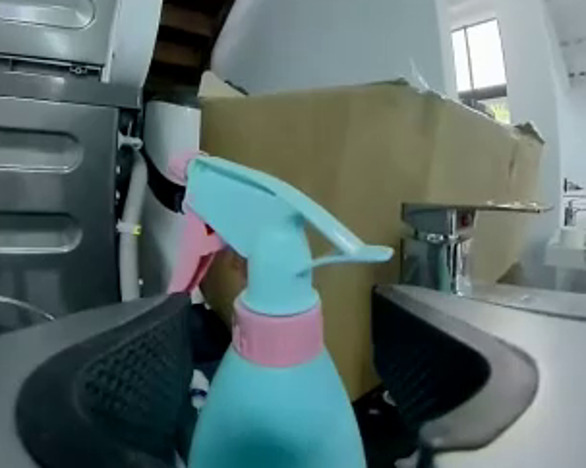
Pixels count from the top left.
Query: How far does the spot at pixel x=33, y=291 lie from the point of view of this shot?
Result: ~279 millimetres
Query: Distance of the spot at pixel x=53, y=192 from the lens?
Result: ~273 millimetres
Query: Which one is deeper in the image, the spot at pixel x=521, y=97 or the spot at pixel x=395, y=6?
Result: the spot at pixel x=521, y=97
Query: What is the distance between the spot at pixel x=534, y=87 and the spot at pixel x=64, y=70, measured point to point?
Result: ~1726 millimetres
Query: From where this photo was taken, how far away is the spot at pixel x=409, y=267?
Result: ~217 millimetres
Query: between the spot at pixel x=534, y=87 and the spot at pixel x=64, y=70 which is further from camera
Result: the spot at pixel x=534, y=87
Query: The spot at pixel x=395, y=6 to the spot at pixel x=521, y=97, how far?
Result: ~893 millimetres
